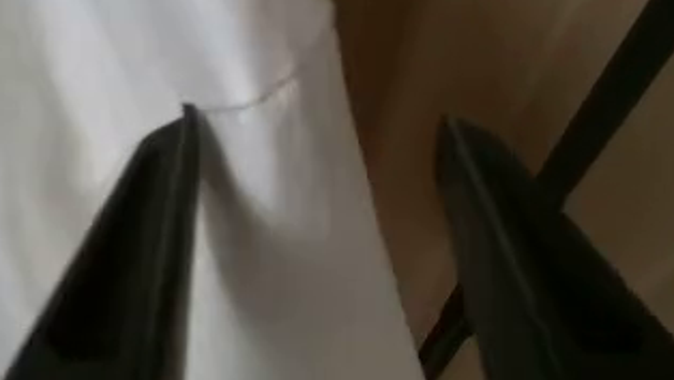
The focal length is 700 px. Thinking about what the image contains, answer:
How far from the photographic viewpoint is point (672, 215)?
2.411 ft

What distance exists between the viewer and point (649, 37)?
32.2cm

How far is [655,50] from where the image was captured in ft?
1.065

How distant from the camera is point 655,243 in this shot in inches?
30.19

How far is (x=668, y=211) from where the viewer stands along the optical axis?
736 mm
